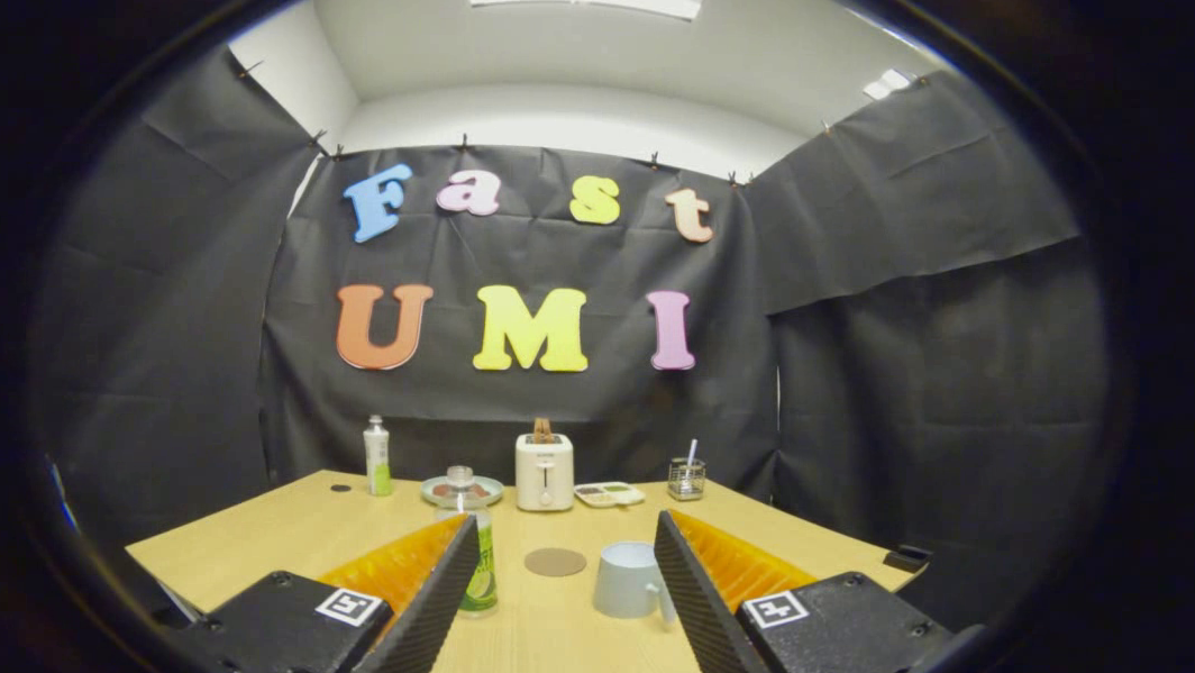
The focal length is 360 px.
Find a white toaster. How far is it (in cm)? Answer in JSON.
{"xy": [544, 472], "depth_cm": 74.2}
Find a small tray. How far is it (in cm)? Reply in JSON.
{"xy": [609, 493], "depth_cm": 84.0}
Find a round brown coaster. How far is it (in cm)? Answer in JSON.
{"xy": [555, 562], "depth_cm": 48.9}
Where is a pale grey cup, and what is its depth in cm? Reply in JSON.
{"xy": [625, 579], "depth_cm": 33.4}
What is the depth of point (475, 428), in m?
1.00
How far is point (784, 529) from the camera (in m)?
0.53
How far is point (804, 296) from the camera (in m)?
1.03
